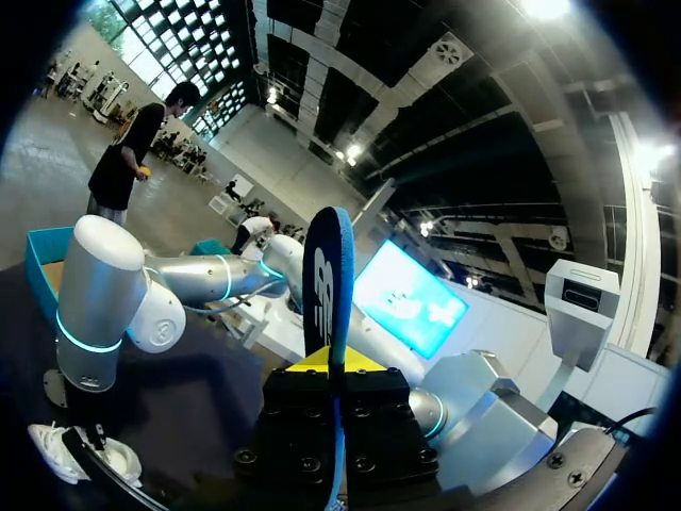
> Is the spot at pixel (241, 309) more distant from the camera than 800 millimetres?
yes
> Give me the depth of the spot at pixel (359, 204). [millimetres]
8487 millimetres
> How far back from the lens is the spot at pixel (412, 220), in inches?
324.8 inches
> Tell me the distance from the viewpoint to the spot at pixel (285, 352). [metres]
2.639 metres
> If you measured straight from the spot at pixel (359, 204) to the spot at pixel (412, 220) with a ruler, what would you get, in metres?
2.146 metres
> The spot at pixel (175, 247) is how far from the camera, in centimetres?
286.3 centimetres
